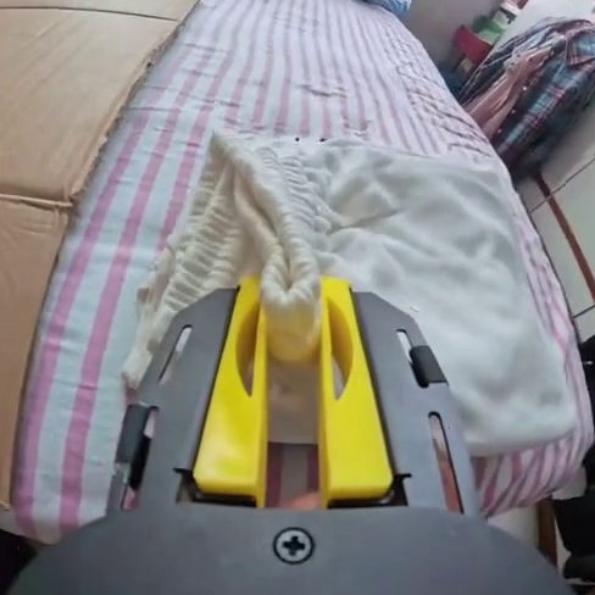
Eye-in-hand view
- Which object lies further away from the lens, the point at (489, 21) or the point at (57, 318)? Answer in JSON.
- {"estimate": "point at (489, 21)"}
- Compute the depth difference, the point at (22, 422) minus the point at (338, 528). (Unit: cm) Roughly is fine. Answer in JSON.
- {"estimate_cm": 20}
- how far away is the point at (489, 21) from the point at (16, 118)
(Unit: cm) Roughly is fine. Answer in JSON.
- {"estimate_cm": 333}
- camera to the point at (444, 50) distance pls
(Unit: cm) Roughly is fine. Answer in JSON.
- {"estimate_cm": 239}
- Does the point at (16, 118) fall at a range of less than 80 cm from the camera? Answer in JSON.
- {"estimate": true}
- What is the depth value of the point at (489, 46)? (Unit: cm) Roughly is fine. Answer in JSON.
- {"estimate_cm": 203}
